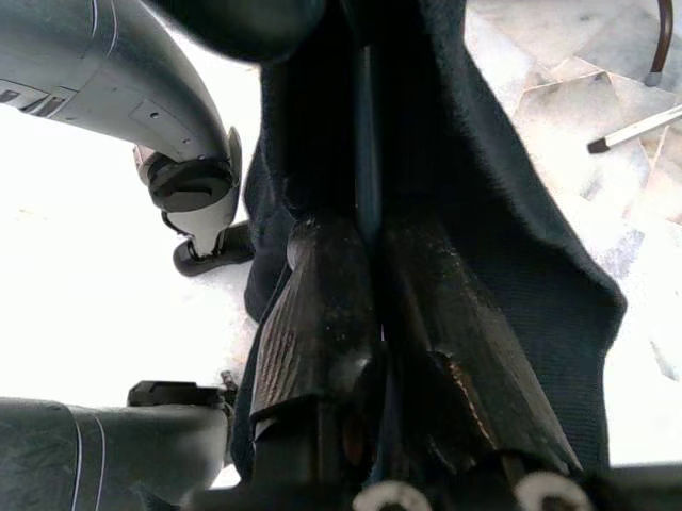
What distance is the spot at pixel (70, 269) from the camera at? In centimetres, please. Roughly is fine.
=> 74 centimetres.
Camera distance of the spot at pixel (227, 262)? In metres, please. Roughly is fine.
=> 0.73 metres.
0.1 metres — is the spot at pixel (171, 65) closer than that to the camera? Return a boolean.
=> False
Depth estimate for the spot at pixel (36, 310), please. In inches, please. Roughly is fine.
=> 28 inches.
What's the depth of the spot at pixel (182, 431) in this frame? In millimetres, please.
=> 315 millimetres.
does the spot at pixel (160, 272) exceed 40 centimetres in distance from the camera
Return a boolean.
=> True
